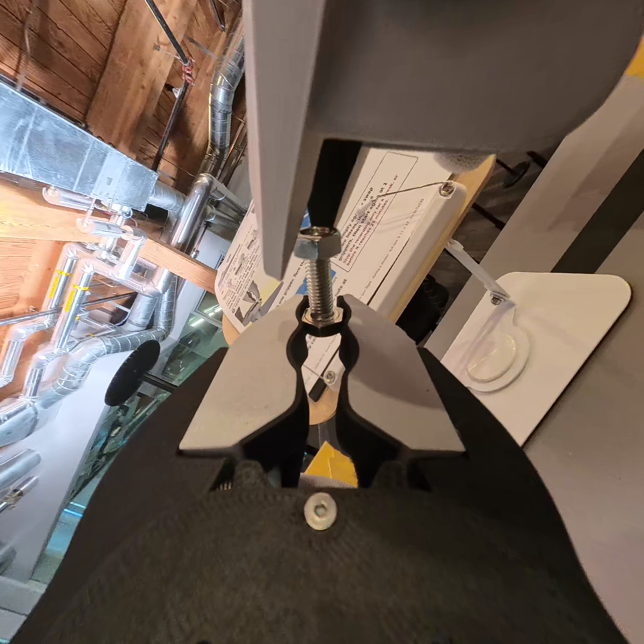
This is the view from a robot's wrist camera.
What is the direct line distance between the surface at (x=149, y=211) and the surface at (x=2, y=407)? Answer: About 218.9 cm
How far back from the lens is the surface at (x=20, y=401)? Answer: About 227.6 cm
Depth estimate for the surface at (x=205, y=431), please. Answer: About 6.7 cm
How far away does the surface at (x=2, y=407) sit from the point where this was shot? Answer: About 217.1 cm
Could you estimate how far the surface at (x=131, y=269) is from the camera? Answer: About 226.0 cm
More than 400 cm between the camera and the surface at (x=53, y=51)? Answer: No
